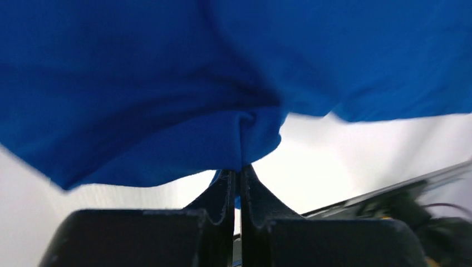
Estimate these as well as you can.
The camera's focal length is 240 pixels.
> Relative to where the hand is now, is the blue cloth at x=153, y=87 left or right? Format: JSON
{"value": "left"}
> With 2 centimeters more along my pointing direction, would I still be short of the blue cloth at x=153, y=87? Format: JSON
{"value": true}
